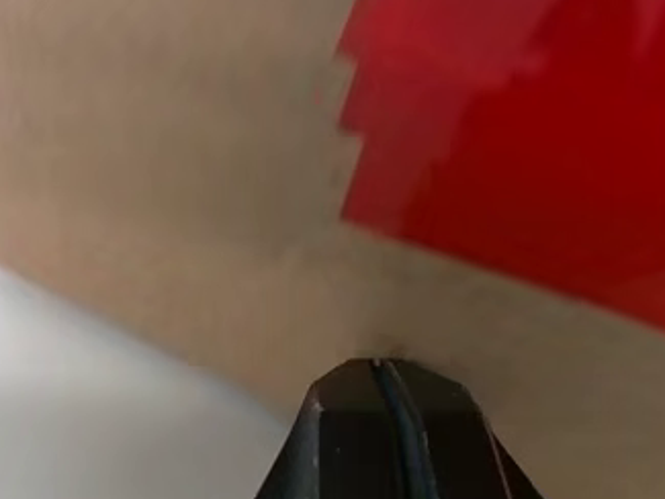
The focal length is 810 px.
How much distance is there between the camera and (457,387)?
0.08 m

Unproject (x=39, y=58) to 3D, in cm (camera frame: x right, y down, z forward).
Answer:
(-3.2, -2.1, 8.9)

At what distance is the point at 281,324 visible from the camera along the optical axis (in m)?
0.10

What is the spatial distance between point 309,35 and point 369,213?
0.02m

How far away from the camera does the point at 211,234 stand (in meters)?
0.09

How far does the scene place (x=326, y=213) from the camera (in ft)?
0.27

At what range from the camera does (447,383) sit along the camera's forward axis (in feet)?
0.26

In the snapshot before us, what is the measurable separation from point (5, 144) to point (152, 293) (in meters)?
0.03

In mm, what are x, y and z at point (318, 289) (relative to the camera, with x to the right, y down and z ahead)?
(-2, 5, 90)

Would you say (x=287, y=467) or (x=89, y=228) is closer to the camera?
(x=287, y=467)

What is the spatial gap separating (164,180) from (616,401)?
0.05 m

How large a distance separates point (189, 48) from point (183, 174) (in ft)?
0.05

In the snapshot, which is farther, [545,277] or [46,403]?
[46,403]

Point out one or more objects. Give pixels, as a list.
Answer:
- red tape [647,88]

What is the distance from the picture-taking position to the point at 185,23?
0.256 ft

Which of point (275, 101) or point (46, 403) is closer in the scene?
point (275, 101)

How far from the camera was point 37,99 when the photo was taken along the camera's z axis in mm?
92

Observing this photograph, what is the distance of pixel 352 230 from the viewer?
0.270 feet
